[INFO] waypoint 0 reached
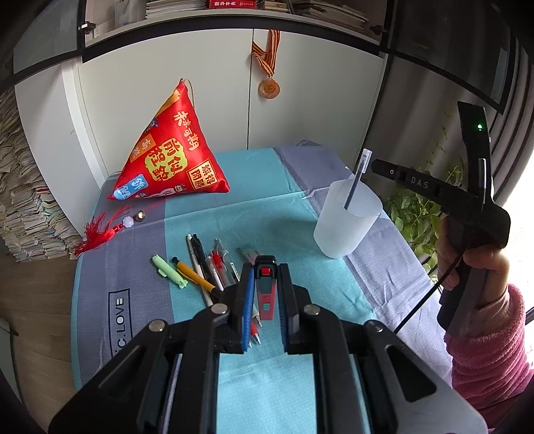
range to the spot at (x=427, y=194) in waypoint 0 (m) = 0.128
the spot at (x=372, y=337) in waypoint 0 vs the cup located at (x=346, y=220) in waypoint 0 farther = cup located at (x=346, y=220) in waypoint 0
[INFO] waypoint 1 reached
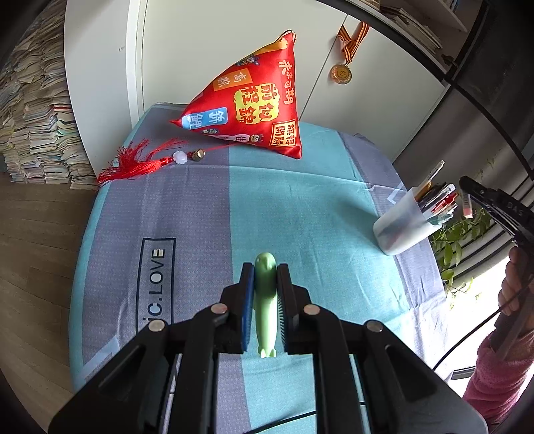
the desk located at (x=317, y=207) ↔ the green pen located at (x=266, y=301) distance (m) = 0.202
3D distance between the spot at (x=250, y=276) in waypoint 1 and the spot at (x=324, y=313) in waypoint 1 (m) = 0.046
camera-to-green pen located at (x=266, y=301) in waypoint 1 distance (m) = 0.112
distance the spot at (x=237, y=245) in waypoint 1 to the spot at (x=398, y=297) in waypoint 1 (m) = 0.246
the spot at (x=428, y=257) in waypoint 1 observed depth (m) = 0.311
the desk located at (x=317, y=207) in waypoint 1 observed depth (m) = 0.290
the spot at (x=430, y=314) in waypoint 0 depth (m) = 0.224
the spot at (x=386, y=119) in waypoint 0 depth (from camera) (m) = 0.717
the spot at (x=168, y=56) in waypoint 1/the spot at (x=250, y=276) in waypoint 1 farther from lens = spot at (x=168, y=56) in waypoint 1
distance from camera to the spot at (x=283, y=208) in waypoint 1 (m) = 0.271
